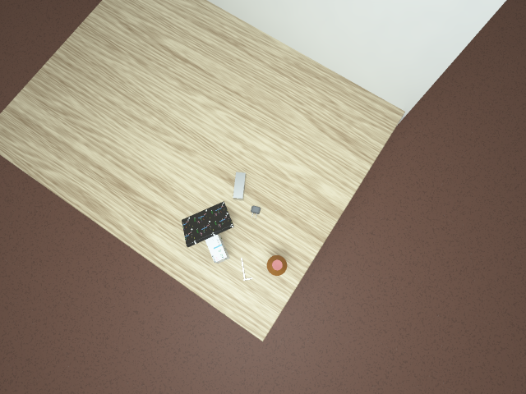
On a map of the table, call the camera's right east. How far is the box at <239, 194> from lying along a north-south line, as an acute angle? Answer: Approximately 9 degrees.
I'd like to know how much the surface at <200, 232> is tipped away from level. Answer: Approximately 40 degrees.
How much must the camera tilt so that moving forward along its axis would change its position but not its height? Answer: Approximately 77 degrees.
